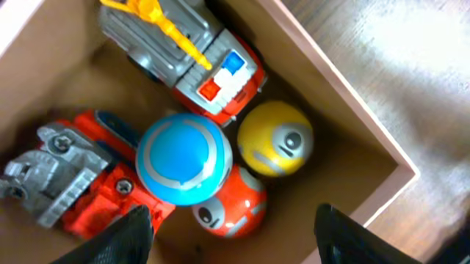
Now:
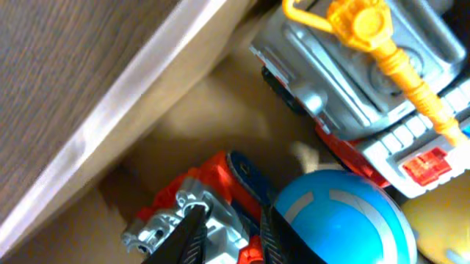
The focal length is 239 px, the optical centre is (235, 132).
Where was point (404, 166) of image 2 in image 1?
[199, 91]
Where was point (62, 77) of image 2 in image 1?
out of view
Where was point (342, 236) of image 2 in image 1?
[175, 142]
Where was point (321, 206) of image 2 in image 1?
[164, 129]
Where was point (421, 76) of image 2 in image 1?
[188, 35]
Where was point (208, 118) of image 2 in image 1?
[96, 99]
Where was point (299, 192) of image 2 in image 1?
[153, 126]
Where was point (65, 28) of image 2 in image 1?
out of view
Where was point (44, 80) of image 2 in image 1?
out of view
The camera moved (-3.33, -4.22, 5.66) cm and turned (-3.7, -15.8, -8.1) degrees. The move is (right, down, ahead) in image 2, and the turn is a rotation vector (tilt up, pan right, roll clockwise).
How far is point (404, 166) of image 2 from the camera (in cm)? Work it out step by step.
Same point in image 1: (199, 91)
Lens distortion: small
With the camera's turn undone = (199, 91) rotated by (3.7, 15.8, 8.1) degrees = (272, 75)
Shift in x = 272 − 404 = -132 px
Pixels from centre = 272 − 235 = 37 px
Depth = (focal length × move right − pixels from centre × move ahead) / shift = (239 × (-3.33) − 37 × 5.66) / (-132) = (-795.87 − 209.42) / (-132) = -1005.29 / (-132) = 7.6 cm
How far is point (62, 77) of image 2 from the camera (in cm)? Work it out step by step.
Same point in image 1: out of view, so can't triangulate
Depth ≈ 16.0 cm
